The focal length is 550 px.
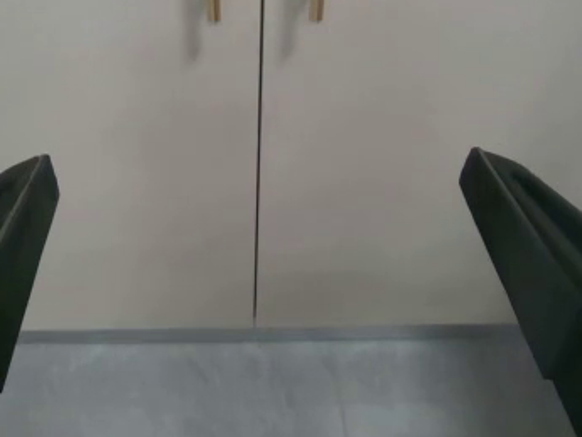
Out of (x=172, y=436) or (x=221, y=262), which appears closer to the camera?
(x=221, y=262)

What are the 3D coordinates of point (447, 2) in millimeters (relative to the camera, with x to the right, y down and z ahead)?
(126, -176, 459)

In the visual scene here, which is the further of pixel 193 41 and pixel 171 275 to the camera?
pixel 171 275

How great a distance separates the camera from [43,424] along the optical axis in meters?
0.75

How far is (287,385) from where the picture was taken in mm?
831

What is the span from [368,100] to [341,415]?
48.7cm

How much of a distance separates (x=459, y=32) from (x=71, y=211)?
423 millimetres

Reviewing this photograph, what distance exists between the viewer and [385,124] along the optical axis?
540mm

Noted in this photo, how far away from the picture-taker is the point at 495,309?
0.77 meters

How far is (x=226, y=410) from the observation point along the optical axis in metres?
0.80

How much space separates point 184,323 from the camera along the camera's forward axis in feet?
2.44

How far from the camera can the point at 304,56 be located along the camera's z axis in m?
0.48

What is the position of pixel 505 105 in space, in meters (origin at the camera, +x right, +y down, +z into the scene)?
(0.198, -0.106, 0.538)

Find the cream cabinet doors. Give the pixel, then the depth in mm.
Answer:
(442,105), 532 mm

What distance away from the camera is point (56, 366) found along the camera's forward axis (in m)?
0.81

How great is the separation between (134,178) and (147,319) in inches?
9.91

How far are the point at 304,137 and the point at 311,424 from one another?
44.9 centimetres

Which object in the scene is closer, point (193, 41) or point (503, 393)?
point (193, 41)
